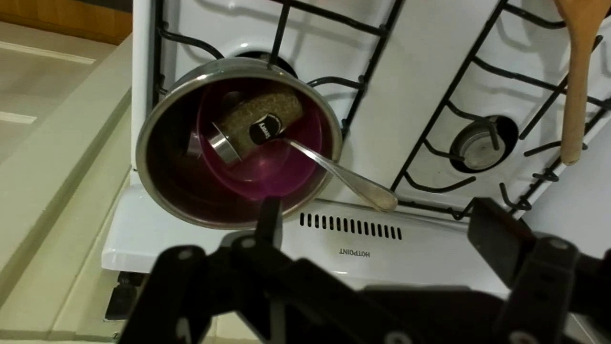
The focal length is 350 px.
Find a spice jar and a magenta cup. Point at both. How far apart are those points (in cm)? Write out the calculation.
Spice jar: at (255, 121), depth ≈ 30.5 cm
Magenta cup: at (274, 170), depth ≈ 35.9 cm
Gap across the image ≈ 4.4 cm
Depth gap = 35.9 - 30.5 = 5.4 cm
Straight-line distance = √(gap across the image² + depth gap²) = √(4.4² + 5.4²) = 7.0 cm
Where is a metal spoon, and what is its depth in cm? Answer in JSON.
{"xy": [374, 194], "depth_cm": 32.4}
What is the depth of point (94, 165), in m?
0.578
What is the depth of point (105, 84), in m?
0.748
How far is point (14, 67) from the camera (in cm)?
95.0
